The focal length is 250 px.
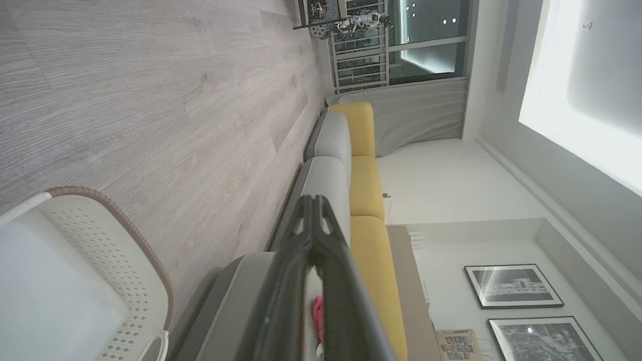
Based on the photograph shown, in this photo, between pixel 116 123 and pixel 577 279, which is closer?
pixel 116 123

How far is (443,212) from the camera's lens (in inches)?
106.23

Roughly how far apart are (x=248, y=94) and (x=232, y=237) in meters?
0.662

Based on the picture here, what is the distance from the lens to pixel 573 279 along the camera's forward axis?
2.121 m

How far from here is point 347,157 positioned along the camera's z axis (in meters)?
2.274

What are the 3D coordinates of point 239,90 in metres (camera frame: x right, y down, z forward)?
(-0.350, -0.361, 1.086)

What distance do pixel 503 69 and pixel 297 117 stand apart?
11.077 ft

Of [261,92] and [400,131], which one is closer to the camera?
[261,92]

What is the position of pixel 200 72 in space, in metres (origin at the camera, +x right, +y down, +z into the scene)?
(-0.394, -0.329, 0.808)

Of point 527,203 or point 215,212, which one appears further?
point 527,203

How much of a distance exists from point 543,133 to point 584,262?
1471 millimetres

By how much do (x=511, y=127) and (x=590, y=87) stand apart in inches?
49.41

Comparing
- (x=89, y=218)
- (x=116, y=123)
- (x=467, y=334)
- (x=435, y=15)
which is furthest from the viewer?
(x=435, y=15)

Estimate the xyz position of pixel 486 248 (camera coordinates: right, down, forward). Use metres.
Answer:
(1.823, 0.842, 2.610)

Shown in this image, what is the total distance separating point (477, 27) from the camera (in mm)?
3356

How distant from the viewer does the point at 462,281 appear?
2.325 m

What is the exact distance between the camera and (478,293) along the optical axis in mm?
2206

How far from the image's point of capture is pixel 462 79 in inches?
149.32

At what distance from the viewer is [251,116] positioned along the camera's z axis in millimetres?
1173

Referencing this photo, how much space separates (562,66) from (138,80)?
11.974 ft

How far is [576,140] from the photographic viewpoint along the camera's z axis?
2341 millimetres

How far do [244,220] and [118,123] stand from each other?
619 mm

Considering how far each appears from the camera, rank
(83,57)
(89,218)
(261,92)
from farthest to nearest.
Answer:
1. (261,92)
2. (83,57)
3. (89,218)
